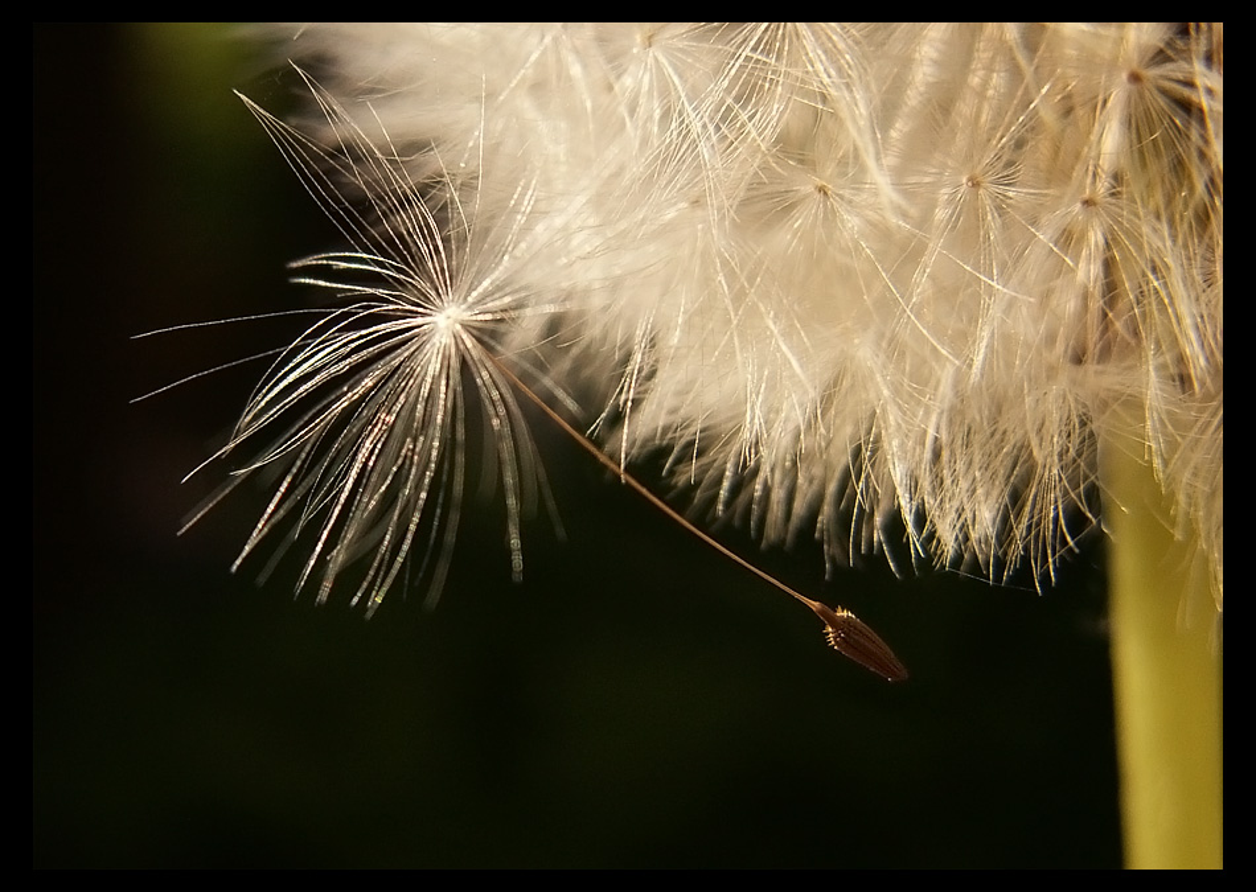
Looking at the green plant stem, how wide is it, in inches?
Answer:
0.1 inches
